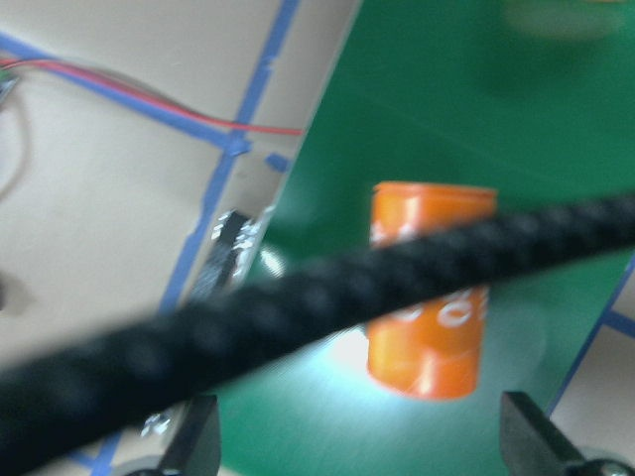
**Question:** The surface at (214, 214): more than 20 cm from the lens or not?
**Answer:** Yes.

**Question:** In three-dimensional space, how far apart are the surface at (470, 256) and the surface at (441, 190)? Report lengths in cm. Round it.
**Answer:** 3

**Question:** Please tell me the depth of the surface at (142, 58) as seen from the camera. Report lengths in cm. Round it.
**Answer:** 28

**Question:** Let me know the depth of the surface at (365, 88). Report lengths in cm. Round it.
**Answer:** 20

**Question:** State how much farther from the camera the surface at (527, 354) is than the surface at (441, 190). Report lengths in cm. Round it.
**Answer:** 4

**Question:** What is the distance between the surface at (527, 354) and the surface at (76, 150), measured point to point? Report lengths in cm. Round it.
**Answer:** 28

